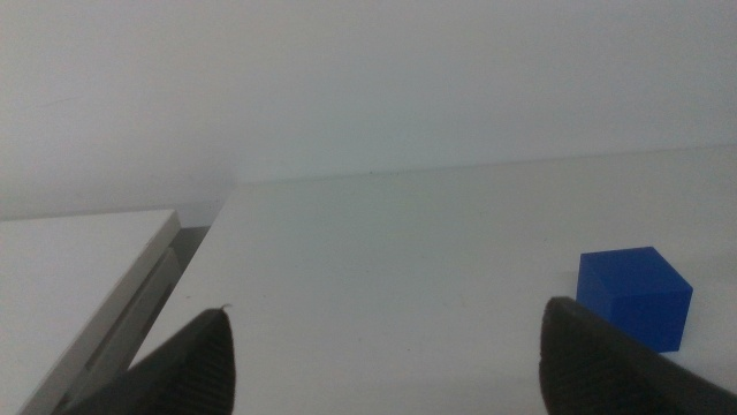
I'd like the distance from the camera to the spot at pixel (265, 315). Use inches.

16.4 in

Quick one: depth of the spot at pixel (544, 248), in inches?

18.2 in

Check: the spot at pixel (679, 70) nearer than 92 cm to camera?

yes

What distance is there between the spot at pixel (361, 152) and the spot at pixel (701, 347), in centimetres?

39.6 cm

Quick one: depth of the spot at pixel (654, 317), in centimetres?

32.3 cm

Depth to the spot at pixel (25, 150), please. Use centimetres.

62.9 cm

